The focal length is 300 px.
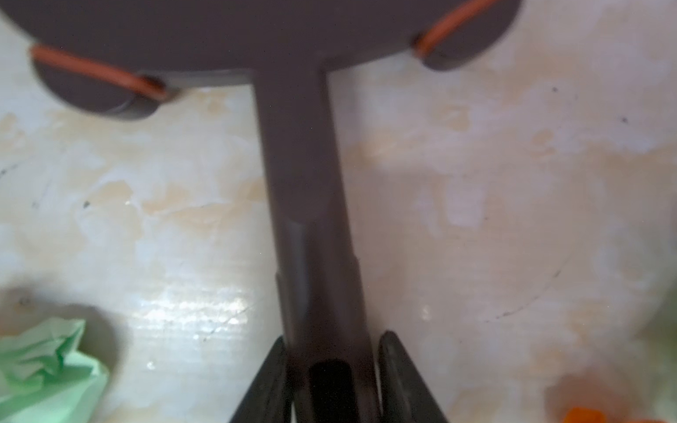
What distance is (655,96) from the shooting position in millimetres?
91

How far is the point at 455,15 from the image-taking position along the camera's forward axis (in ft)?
0.23

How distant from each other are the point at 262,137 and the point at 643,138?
11.8 cm

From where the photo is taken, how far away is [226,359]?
103mm

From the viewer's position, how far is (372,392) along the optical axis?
80 mm

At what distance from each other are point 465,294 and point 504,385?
0.110ft

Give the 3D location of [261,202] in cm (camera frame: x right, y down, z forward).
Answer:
(-2.5, -0.3, 9.4)

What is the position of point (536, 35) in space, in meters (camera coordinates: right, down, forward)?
(0.061, -0.051, 0.087)

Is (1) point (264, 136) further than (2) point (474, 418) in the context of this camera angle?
No

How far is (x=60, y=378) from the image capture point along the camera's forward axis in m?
0.09

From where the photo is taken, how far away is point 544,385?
0.11 metres

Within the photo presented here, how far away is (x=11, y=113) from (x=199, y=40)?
6.9 cm

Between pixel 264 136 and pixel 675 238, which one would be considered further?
pixel 675 238

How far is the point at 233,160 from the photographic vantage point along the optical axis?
0.09 m

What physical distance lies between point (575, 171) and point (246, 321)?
0.379ft

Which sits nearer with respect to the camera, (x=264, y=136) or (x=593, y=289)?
(x=264, y=136)

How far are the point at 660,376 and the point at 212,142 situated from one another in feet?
0.54

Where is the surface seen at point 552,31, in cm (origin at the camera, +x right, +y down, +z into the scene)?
(6.6, -5.2, 8.7)

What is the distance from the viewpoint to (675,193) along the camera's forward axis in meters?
0.10

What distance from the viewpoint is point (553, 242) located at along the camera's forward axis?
0.10 meters

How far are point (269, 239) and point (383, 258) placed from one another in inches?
1.47
